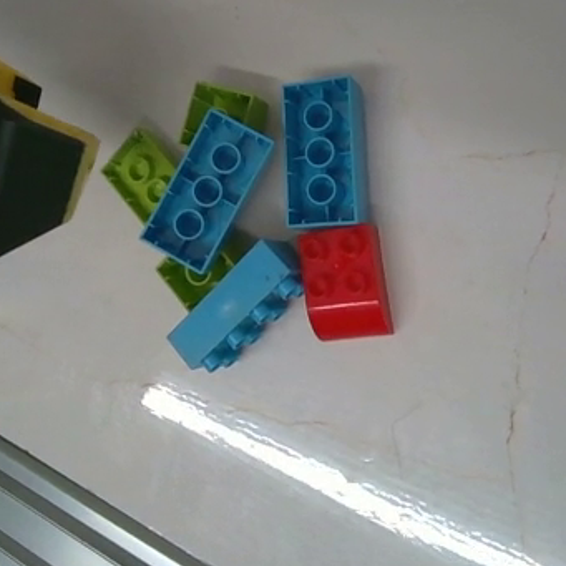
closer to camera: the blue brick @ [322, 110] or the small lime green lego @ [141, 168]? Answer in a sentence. Weighing the blue brick @ [322, 110] against the small lime green lego @ [141, 168] for camera distance, the nearer is the blue brick.
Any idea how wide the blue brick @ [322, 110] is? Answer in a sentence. The width across the blue brick @ [322, 110] works out to 3.4 cm.
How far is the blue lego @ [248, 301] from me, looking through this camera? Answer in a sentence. From the viewpoint of this photo, the blue lego @ [248, 301] is 27.6 cm away.
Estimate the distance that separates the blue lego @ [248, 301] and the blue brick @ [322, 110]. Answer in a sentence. The blue brick @ [322, 110] lies at a distance from the blue lego @ [248, 301] of about 8.9 cm.
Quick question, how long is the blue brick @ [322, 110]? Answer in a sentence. The span of the blue brick @ [322, 110] along its longest direction is 6.3 cm.
